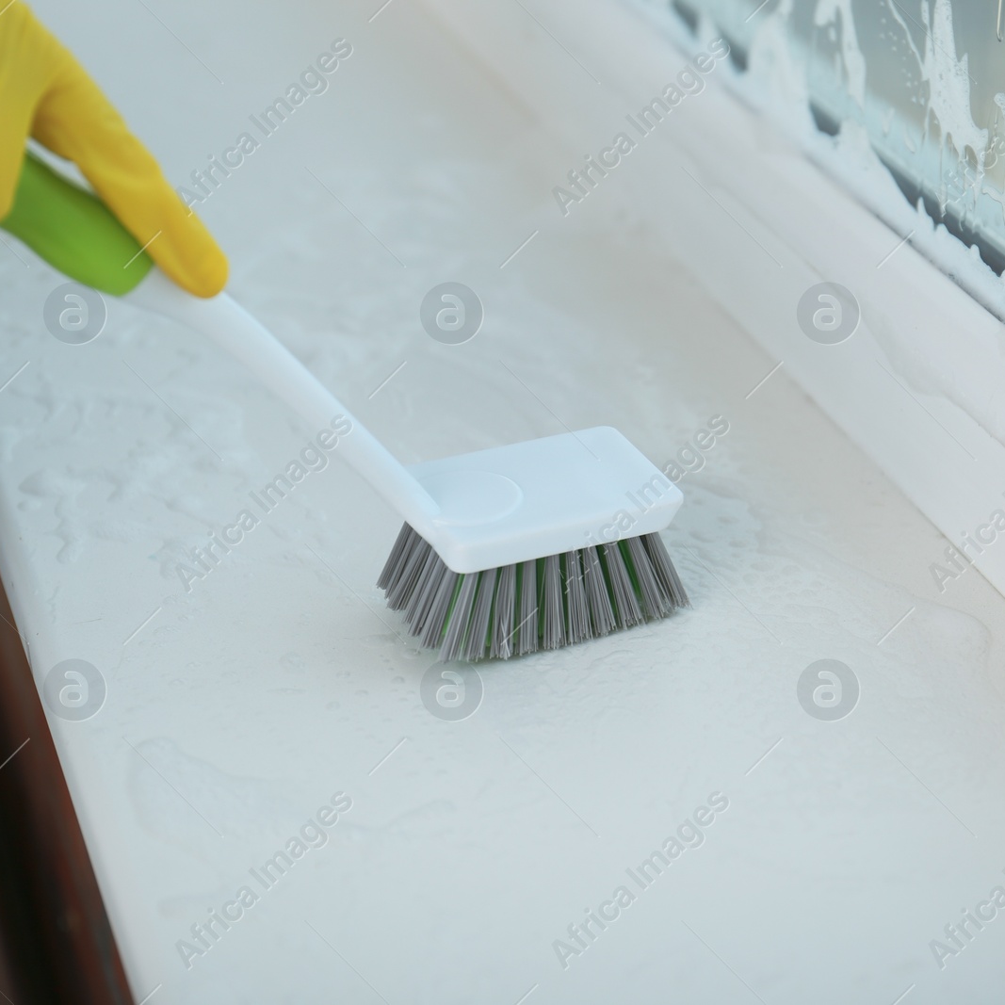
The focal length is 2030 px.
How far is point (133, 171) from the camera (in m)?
0.476
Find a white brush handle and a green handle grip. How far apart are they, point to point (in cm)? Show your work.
White brush handle: pixel (290, 389), depth ≈ 51.3 cm
Green handle grip: pixel (74, 231), depth ≈ 47.3 cm
Offset in the image plane ≈ 5.6 cm
Depth offset = 51.3 - 47.3 = 4.0 cm
Distance = √(offset in the image plane² + depth offset²) = √(5.6² + 4.0²) = 6.9 cm
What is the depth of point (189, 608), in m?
0.555
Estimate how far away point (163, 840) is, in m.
0.484
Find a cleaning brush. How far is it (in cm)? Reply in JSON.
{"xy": [459, 508], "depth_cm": 54.0}
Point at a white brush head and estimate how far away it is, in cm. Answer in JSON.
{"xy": [543, 499], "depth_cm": 54.8}
